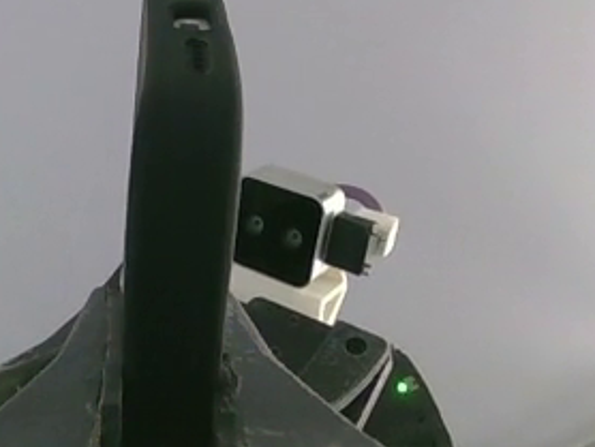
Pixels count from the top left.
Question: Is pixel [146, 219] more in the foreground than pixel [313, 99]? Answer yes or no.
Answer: Yes.

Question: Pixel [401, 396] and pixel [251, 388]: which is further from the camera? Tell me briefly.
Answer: Probably pixel [401, 396].

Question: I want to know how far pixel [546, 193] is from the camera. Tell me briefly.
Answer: It's about 906 mm away.

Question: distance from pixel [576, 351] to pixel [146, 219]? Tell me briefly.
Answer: Somewhere around 928 mm.

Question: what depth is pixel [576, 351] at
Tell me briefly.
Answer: 956 mm from the camera.

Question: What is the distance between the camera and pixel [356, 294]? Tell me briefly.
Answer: I'd say 881 mm.

